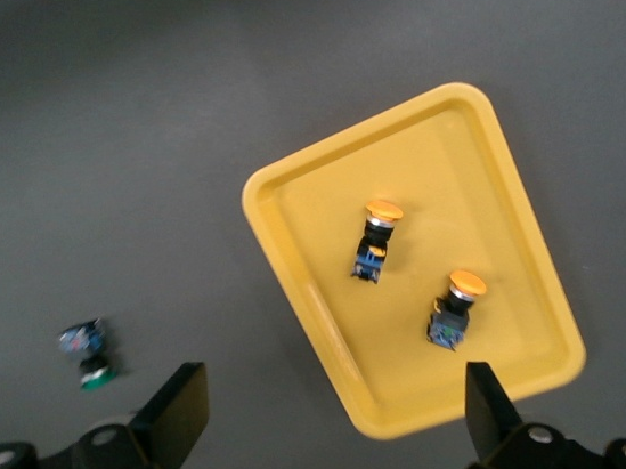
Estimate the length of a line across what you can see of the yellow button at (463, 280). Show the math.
Physical size ≈ 3.9 cm
Endpoints: (450, 274), (485, 292)
Size in pixels = √((485 − 450)² + (292 − 274)²) = 39 px
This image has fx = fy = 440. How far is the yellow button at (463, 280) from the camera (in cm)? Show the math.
Depth = focal length × physical size ÷ size in pixels = 440 × 3.9 ÷ 39 = 44.0 cm
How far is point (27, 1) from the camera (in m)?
0.47
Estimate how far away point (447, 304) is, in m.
0.47
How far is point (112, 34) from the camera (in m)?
0.47
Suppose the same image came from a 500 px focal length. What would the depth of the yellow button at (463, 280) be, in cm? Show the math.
Depth = focal length × physical size ÷ size in pixels = 500 × 3.9 ÷ 39 = 50.0 cm
